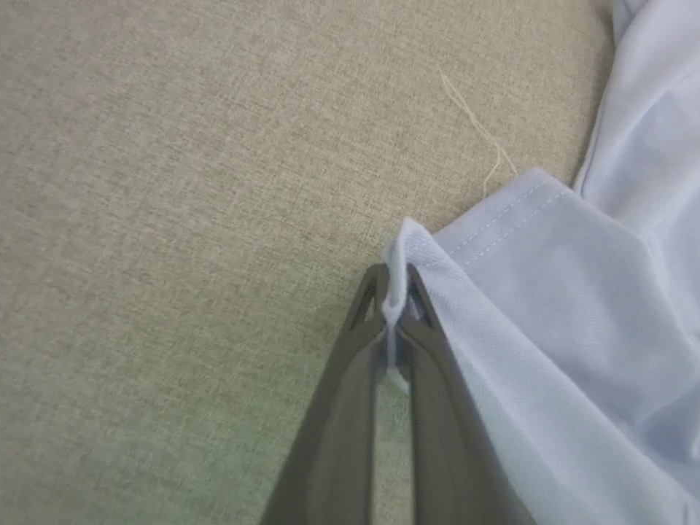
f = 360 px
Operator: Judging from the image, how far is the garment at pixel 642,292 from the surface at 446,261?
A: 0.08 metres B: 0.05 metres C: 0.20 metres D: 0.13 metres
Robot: A
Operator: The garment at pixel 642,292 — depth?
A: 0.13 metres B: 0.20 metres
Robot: A
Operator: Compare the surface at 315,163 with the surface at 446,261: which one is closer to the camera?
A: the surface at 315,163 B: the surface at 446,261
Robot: B
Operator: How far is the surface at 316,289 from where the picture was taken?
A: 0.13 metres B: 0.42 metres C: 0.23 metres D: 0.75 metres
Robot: A
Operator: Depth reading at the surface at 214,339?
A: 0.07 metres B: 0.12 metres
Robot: B
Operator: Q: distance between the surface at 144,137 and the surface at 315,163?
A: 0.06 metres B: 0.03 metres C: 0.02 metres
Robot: A
